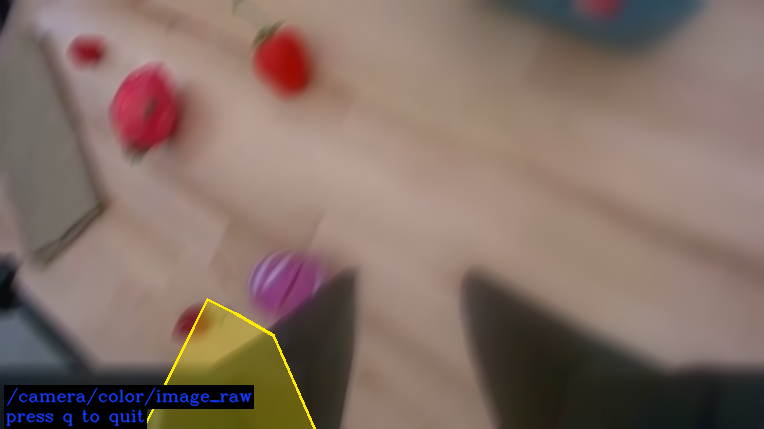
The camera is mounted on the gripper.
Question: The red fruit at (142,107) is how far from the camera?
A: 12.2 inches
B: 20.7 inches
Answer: A

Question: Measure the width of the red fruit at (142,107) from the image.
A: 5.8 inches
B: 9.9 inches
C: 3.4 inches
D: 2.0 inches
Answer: D

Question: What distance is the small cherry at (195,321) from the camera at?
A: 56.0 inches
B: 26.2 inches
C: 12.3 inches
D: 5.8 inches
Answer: C

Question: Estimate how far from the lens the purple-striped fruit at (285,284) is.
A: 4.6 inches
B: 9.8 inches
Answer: B

